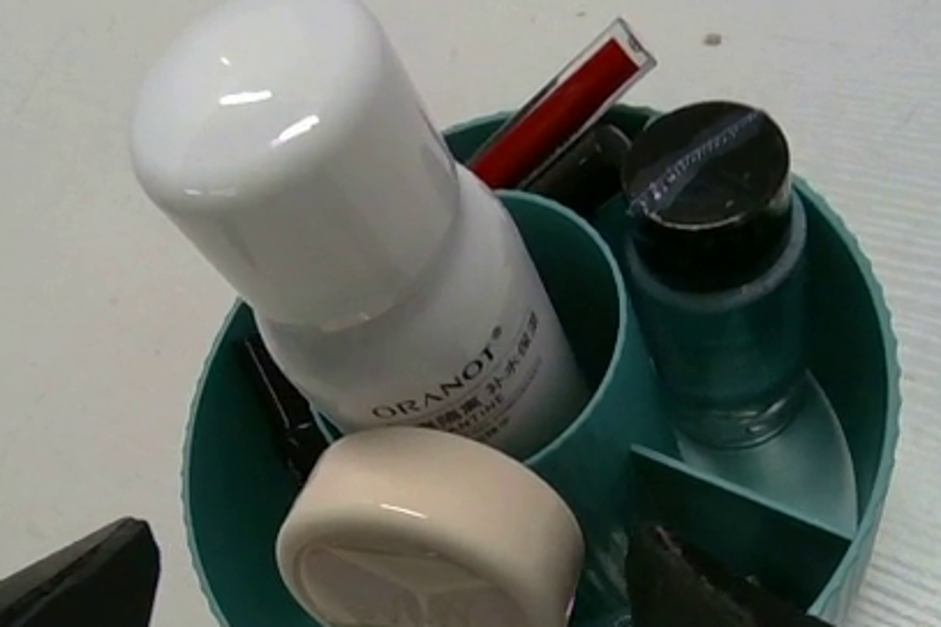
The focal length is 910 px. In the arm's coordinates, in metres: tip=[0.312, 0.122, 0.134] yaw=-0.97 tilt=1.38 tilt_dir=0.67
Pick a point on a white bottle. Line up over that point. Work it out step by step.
White bottle: at (285, 142)
Going straight down, the gripper lands at: (390, 544)
Offset right in the picture ≈ 0.013 m (measured parallel to the ground, though from here the point appears left of the landing spot)
Offset up in the picture ≈ 0.023 m
Picture right, in the arm's axes = (cos(yaw), sin(yaw)) = (cos(-0.97), sin(-0.97)) = (0.565, -0.825)
Picture up, in the arm's axes = (-sin(yaw), cos(yaw)) = (0.825, 0.565)
Move = offset right × picture right + offset up × picture up = 0.013 × (0.565, -0.825) + 0.023 × (0.825, 0.565) = (0.026, 0.002) m
Target = tip + move = (0.312, 0.122) + (0.026, 0.002) = (0.338, 0.124) m
Distance to move = √(0.026² + 0.002²) = 0.026 m
Lined up before the move (within 0.02 m)? 0.026 ≥ 0.02, so no
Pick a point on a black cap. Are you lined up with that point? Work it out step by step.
Black cap: at (708, 174)
Going straight down, the gripper lands at: (390, 544)
Offset right in the picture ≈ 0.059 m
Offset up in the picture ≈ 0.061 m
Picture right, in the arm's axes = (cos(yaw), sin(yaw)) = (cos(-0.97), sin(-0.97)) = (0.565, -0.825)
Picture up, in the arm's axes = (-sin(yaw), cos(yaw)) = (0.825, 0.565)
Move = offset right × picture right + offset up × picture up = 0.059 × (0.565, -0.825) + 0.061 × (0.825, 0.565) = (0.084, -0.014) m
Target = tip + move = (0.312, 0.122) + (0.084, -0.014) = (0.396, 0.108) m
Distance to move = √(0.084² + (-0.014)²) = 0.085 m
Lined up (within 0.02 m)? 0.085 ≥ 0.02, so no
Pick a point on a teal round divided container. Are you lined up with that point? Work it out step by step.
Teal round divided container: at (784, 510)
Going straight down, the gripper lands at: (390, 544)
Offset right in the picture ≈ 0.062 m
Offset up in the picture ≈ 0.006 m
Picture right, in the arm's axes = (cos(yaw), sin(yaw)) = (cos(-0.97), sin(-0.97)) = (0.565, -0.825)
Picture up, in the arm's axes = (-sin(yaw), cos(yaw)) = (0.825, 0.565)
Move = offset right × picture right + offset up × picture up = 0.062 × (0.565, -0.825) + 0.006 × (0.825, 0.565) = (0.040, -0.048) m
Target = tip + move = (0.312, 0.122) + (0.040, -0.048) = (0.352, 0.074) m
Distance to move = √(0.040² + (-0.048)²) = 0.062 m
Lined up (within 0.02 m)? 0.062 ≥ 0.02, so no
